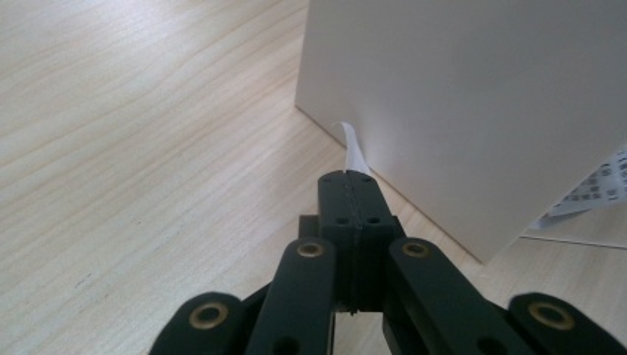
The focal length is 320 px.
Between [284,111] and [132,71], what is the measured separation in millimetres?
82

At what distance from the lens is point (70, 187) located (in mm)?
137

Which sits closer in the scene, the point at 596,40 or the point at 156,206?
the point at 596,40

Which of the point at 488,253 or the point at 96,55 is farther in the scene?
the point at 96,55

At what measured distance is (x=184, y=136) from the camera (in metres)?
0.156

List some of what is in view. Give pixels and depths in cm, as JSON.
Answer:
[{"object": "printed packet", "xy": [598, 184], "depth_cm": 10.5}, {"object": "thin white packet", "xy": [354, 150], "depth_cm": 15.8}]

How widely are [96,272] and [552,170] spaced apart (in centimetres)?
16.6

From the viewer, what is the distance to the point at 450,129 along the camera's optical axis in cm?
11.6

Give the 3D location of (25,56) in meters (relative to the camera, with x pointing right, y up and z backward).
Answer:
(-0.145, 0.061, -0.161)

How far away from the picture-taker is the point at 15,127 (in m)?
0.144

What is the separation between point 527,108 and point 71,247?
16.9 cm

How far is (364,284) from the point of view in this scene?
0.272 ft

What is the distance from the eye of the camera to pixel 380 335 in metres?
0.132

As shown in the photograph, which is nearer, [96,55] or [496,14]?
[496,14]

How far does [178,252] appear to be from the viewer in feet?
0.436

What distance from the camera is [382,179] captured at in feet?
0.532

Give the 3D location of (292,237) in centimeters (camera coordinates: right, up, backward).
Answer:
(-1.0, -2.7, -14.3)

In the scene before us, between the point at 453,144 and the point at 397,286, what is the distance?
0.071 meters
